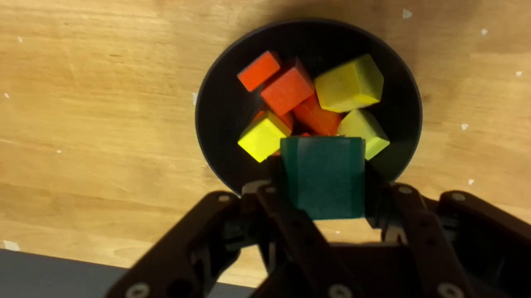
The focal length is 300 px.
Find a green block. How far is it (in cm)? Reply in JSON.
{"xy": [323, 159], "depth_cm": 14.0}
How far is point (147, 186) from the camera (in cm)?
37.4
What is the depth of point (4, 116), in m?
0.341
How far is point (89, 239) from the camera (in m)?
0.447
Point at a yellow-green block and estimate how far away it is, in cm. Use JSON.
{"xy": [358, 125], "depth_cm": 24.9}
